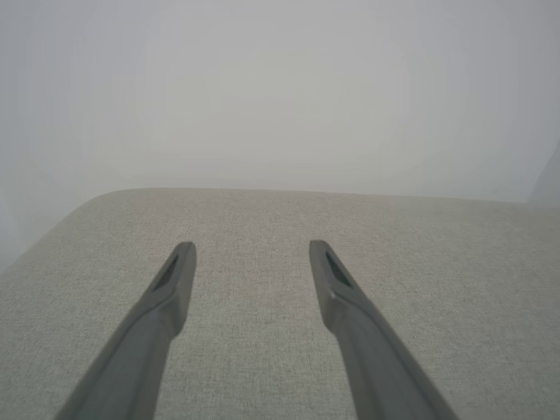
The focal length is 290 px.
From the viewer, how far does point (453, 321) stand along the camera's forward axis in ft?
0.839

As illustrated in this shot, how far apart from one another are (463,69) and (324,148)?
309 millimetres

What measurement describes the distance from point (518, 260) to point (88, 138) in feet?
2.412

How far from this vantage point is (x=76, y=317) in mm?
238

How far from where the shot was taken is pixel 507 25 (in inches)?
21.28

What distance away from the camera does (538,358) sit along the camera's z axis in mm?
231

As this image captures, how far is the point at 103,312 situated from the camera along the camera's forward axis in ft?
0.800

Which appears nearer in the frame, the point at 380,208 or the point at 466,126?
the point at 380,208

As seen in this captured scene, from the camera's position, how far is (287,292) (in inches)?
10.84

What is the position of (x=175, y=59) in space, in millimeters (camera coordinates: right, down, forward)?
(-193, -281, 509)

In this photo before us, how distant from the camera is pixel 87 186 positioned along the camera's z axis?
2.051 feet

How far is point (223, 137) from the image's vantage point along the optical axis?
0.596 metres

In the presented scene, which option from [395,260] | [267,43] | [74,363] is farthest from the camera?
[267,43]

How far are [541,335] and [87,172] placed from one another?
76.8cm

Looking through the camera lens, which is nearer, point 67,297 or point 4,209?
point 67,297

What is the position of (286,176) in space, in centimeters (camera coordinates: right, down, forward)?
(1.5, -7.6, 65.8)

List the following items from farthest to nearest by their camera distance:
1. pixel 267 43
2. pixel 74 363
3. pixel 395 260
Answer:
pixel 267 43, pixel 395 260, pixel 74 363

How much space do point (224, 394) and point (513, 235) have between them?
1.208ft

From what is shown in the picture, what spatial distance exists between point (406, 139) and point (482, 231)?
33.3cm

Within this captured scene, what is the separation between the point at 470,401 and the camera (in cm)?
20.6

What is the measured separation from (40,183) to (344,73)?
0.712m

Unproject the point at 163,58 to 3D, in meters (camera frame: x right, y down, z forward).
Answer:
(-0.216, -0.282, 0.506)
